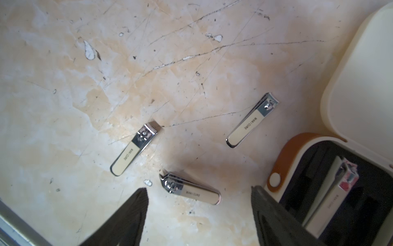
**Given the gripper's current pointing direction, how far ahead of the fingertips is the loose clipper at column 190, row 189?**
1.1 inches

